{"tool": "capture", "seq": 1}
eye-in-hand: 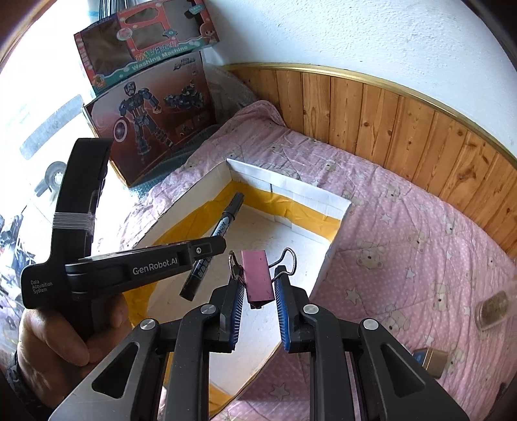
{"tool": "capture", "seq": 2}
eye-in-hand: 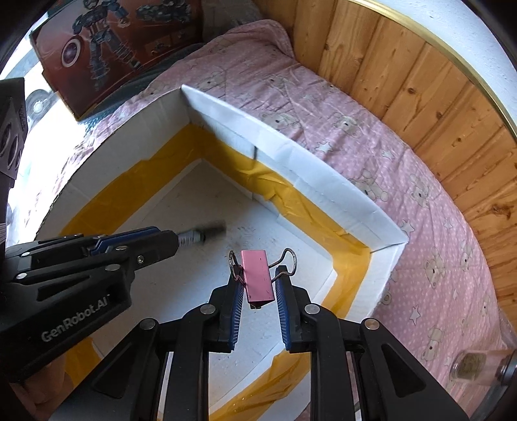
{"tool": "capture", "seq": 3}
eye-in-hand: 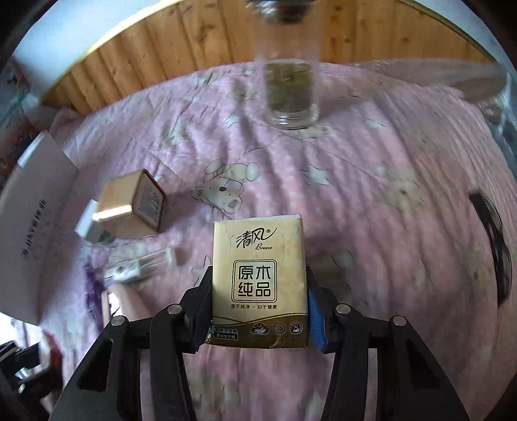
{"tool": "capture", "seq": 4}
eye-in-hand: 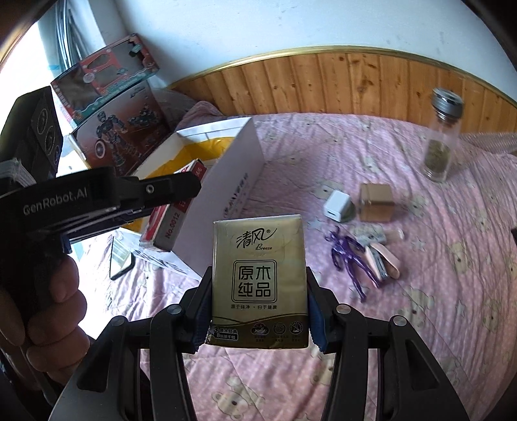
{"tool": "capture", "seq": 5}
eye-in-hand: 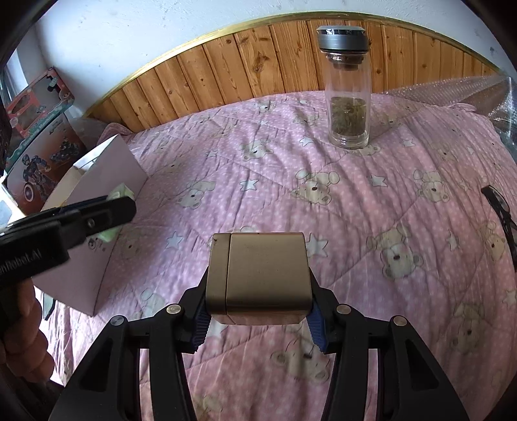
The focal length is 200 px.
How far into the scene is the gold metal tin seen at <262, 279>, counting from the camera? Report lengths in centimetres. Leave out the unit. 9.1
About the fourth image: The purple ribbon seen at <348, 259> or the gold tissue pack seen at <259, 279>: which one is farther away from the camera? purple ribbon
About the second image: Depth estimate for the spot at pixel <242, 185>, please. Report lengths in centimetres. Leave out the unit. 21.8
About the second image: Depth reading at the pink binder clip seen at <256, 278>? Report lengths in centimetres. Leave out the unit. 10.8
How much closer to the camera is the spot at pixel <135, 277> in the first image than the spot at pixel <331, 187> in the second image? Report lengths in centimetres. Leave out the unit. 3.4
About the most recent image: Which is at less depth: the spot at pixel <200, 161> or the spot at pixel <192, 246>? spot at pixel <192, 246>
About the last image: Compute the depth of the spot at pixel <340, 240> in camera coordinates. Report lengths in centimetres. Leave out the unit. 18.8
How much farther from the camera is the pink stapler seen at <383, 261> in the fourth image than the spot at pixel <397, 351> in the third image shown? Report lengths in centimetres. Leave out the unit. 17.6
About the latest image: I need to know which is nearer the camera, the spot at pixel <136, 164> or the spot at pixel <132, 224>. spot at pixel <132, 224>
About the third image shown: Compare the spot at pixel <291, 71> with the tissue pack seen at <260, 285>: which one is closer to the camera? tissue pack seen at <260, 285>
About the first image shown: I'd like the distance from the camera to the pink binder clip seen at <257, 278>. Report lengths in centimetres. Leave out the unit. 10.8
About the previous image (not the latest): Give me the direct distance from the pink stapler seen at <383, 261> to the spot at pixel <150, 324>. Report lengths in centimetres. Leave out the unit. 26.3
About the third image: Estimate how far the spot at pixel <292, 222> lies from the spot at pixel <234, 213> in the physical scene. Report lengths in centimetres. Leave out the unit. 6.9
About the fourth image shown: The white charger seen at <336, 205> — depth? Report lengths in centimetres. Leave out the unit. 28.7
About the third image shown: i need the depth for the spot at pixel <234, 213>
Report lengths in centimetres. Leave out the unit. 16.5
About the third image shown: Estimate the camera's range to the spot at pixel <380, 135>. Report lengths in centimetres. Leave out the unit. 19.1
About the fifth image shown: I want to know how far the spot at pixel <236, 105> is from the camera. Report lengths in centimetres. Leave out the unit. 46.8
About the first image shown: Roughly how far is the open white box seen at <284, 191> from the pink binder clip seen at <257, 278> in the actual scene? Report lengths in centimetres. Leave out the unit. 21.6
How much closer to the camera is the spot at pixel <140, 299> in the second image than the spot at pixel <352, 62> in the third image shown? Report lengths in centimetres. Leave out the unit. 11.0
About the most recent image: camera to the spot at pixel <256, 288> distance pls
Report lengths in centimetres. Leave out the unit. 8.9
